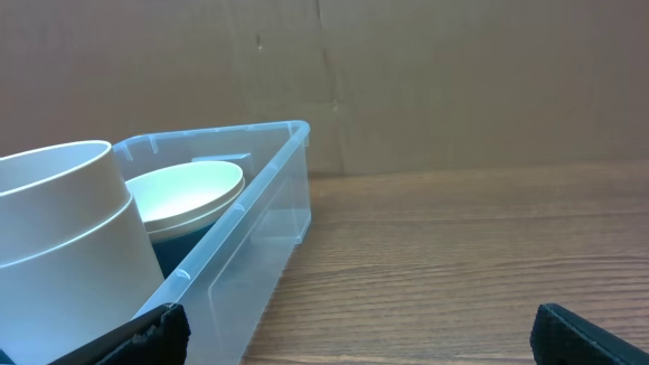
> What's the camera's distance to the bowl at (184, 194) (inches)? Answer in JSON.
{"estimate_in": 18.3}
> I'd like the distance from the camera to the cream cup at (67, 250). (in inches) Answer in JSON.
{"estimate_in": 6.7}
> Side offset from my fingertips to the bowl at (184, 194) (inches)? Answer in JSON. Positive means right.
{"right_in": -8.7}
> What's the horizontal offset of the cream cup at (67, 250) from the tool tip in this view (inches)? Answer in JSON. Count right as positive.
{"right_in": -5.4}
